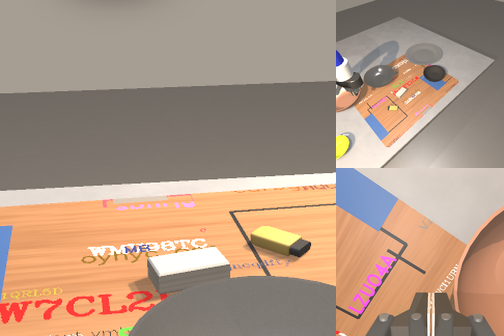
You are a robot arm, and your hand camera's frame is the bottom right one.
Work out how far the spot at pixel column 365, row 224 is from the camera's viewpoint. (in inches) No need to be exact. 8 in.
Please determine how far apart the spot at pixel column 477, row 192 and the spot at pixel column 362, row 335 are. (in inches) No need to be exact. 9 in.
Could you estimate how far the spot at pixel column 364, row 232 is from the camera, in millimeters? 213 mm.
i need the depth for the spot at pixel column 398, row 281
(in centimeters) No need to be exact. 23 cm.
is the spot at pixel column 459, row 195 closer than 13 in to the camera Yes.
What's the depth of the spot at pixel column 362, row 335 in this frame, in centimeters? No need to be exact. 25 cm.
